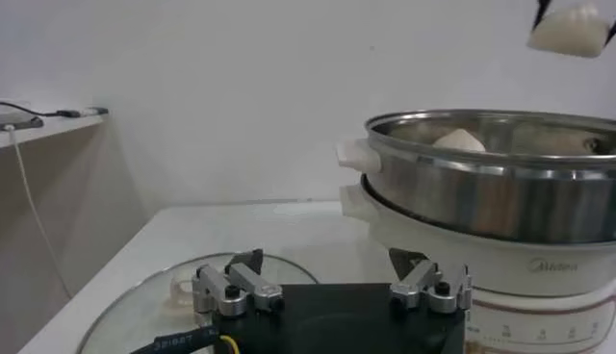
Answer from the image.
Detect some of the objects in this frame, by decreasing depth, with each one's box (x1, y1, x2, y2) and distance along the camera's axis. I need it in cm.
1. black cable: [0, 101, 109, 118], 57.9 cm
2. white shelf: [0, 115, 103, 148], 51.5 cm
3. white electric cooker: [341, 185, 616, 354], 27.8 cm
4. stainless steel steamer pot: [339, 110, 616, 244], 23.7 cm

